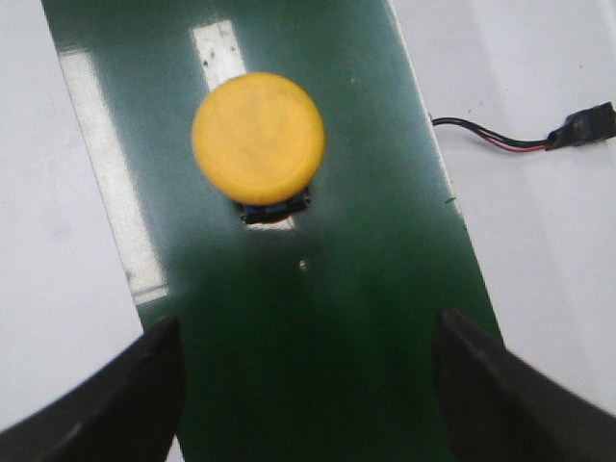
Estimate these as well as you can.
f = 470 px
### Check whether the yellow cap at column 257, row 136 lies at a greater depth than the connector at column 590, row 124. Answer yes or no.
No.

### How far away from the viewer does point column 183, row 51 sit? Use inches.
Point column 183, row 51 sits about 8.2 in away.

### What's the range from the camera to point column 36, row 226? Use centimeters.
About 26.8 cm from the camera.

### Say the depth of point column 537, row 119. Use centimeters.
28.8 cm or so.

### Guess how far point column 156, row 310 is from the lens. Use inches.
The depth is 8.0 in.

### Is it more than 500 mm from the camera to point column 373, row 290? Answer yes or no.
No.

